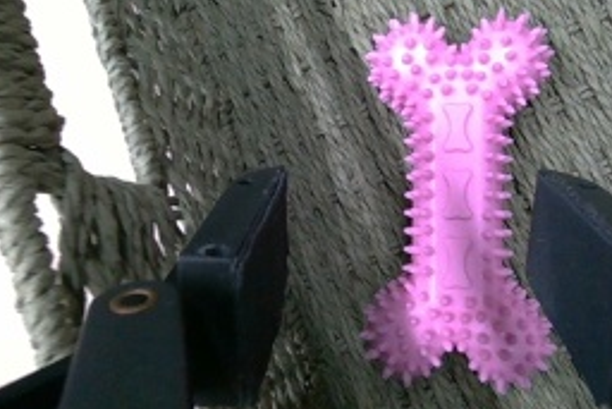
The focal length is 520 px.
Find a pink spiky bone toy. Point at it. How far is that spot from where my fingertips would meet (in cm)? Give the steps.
Where the fingertips would meet: at (398, 197), depth ≈ 11.2 cm
Pink spiky bone toy: at (462, 194), depth ≈ 15.6 cm
Ahead = object depth − fingertip depth = 15.6 − 11.2 = 4.4 cm
Right of the fingertips ≈ 2.3 cm
Down from the fingertips ≈ 0.2 cm
Distance = √(ahead² + right² + down²) = √(4.4² + 2.3² + 0.2²) = 5.0 cm
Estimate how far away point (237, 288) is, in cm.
6.9
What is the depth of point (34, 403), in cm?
6.0
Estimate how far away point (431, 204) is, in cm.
15.8
